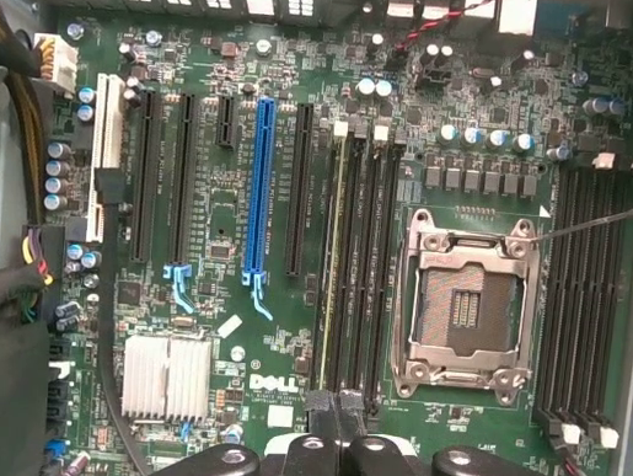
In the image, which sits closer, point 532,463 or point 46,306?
point 46,306

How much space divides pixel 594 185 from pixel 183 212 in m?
0.22

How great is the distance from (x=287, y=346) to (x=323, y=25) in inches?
6.81

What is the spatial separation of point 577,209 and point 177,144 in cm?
21.6

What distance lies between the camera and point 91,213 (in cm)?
24.3

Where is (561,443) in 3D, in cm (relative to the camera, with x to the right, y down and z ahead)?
(12.6, 10.6, 24.9)

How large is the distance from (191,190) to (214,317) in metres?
0.07

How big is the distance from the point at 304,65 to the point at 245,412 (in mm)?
191

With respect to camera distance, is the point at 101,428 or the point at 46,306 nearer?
the point at 46,306

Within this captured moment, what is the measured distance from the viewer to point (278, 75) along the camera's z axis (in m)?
0.26

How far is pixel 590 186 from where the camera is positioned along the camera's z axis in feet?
0.86

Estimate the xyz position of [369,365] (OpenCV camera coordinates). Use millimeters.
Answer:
(29, 69, 262)

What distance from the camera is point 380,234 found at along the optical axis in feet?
0.86

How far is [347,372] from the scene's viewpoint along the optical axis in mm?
261

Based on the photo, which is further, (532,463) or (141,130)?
(532,463)

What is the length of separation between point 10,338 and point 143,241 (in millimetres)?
76

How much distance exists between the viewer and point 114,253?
0.819 feet

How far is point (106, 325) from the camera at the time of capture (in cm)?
25.4

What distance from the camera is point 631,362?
0.868ft

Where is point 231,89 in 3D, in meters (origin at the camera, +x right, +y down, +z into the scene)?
(-0.045, -0.079, 0.259)

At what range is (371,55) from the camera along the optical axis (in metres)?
0.26
